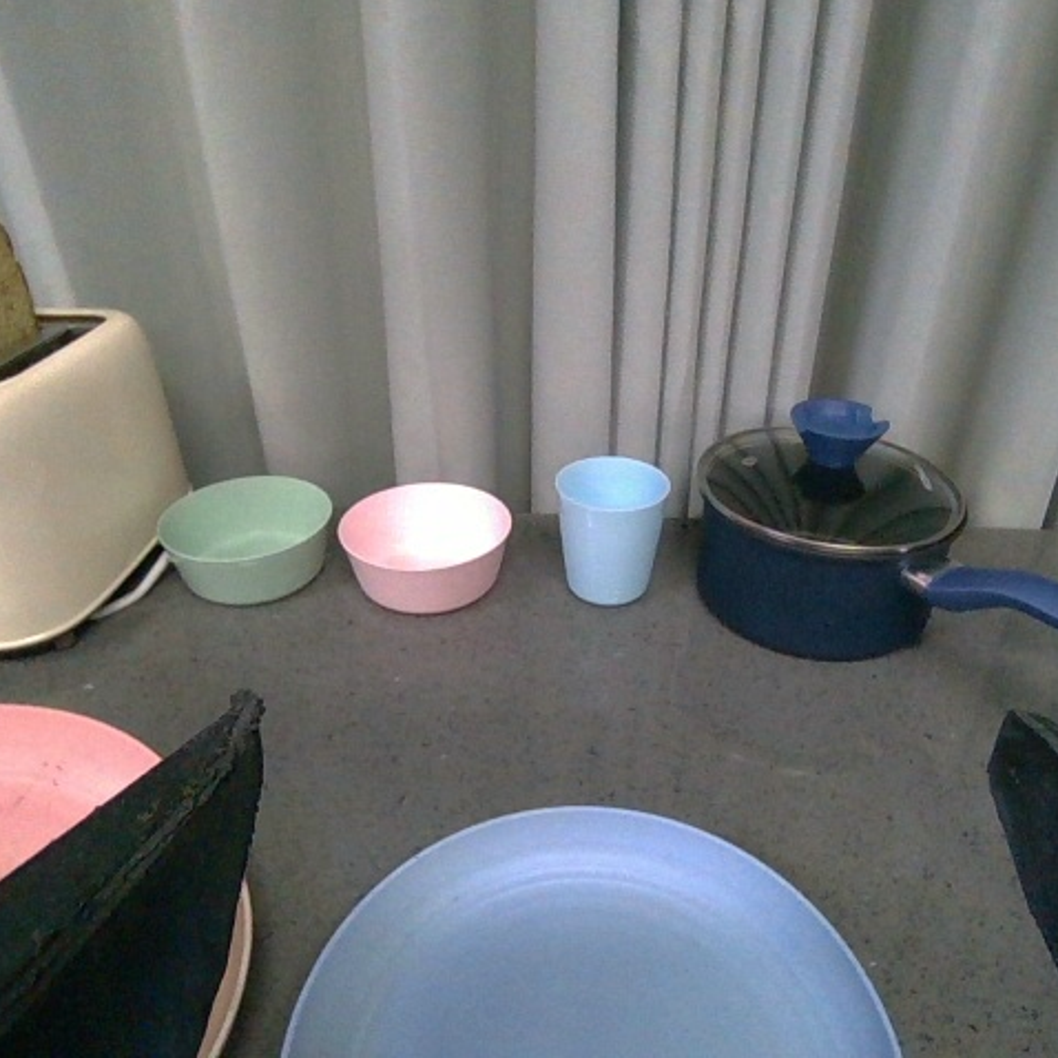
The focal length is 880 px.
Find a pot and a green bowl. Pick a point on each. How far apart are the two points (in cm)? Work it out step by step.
Pot: pixel (835, 525), depth ~ 51.9 cm
Green bowl: pixel (244, 538), depth ~ 65.2 cm
Difference across the image ~ 39.4 cm
Depth difference = 65.2 - 51.9 = 13.3 cm
Distance = sqrt(difference across the image**2 + depth difference**2) = sqrt(39.4**2 + 13.3**2) = 41.6 cm
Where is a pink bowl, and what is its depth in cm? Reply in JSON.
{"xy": [426, 543], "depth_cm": 64.2}
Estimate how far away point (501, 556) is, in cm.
59.6
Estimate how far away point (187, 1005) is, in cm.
8.3
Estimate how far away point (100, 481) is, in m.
0.565
